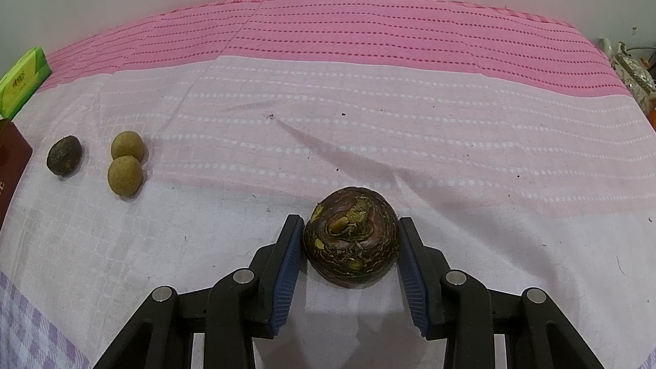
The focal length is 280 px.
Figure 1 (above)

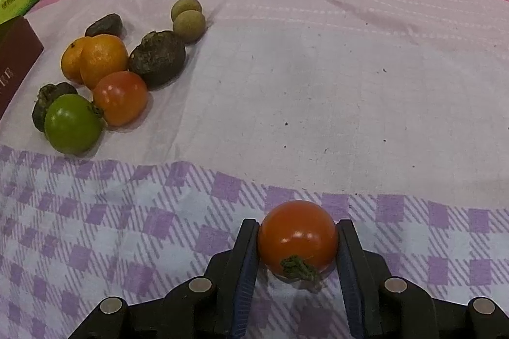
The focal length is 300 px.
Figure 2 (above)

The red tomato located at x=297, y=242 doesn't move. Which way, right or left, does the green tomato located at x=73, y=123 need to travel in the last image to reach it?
right
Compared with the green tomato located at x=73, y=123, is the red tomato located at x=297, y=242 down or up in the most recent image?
down
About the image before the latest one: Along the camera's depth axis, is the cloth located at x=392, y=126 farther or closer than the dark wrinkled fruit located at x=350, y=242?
farther
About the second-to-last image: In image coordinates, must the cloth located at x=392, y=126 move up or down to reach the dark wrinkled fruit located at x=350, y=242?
down
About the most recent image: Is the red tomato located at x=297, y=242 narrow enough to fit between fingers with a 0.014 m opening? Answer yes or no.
No.
